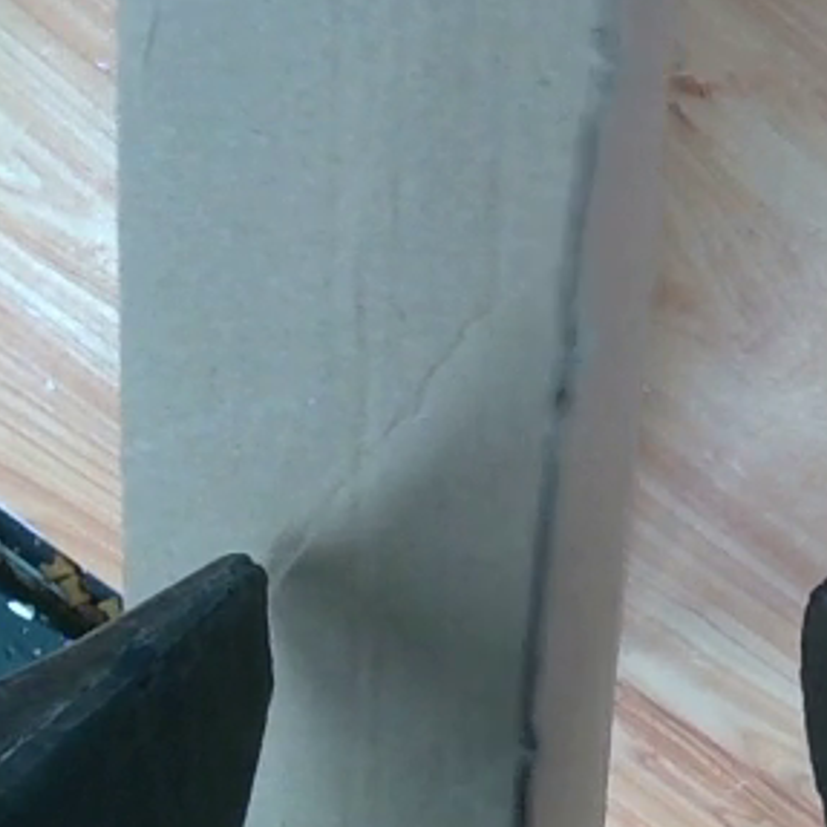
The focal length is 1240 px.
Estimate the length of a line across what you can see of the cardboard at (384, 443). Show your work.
Actual size ~ 6.3 cm
Edges: (125, 443), (632, 443)
Size in the image = 632 - 125 = 507 px
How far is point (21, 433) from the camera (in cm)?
34.0
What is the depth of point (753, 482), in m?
0.338
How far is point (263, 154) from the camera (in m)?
0.143
